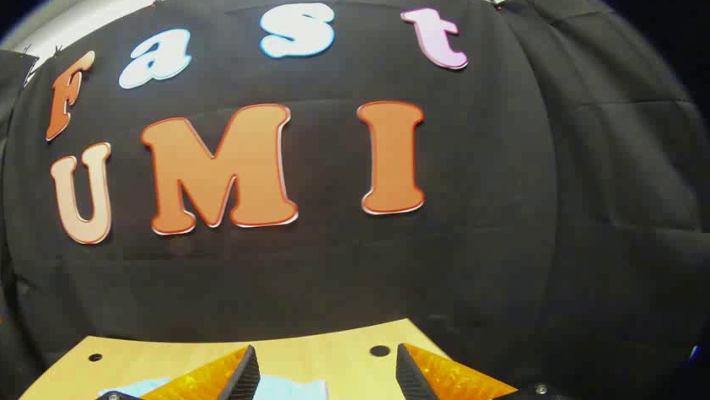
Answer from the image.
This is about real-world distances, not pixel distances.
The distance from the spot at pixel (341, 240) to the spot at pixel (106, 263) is 68.0 centimetres.
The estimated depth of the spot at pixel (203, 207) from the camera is 56.3 centimetres.
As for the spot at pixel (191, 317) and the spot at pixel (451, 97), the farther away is the spot at pixel (451, 97).
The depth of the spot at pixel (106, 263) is 49.6 centimetres.
